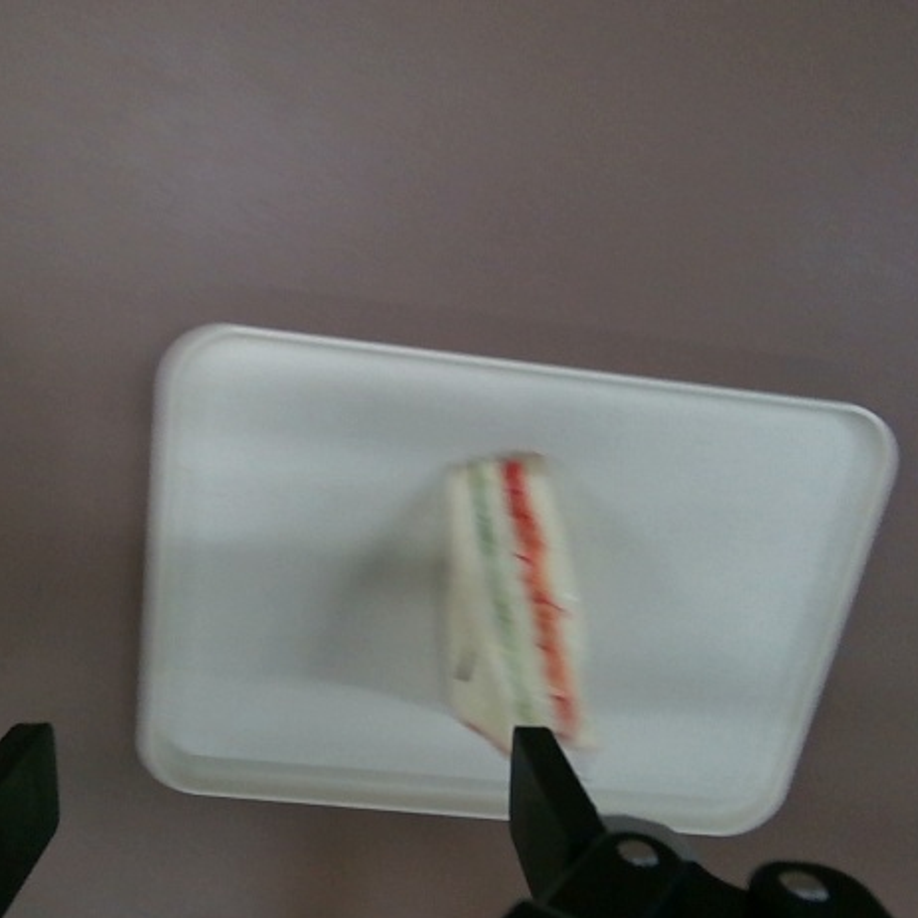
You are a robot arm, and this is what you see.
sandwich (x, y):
511,607
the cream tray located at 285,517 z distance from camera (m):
0.405
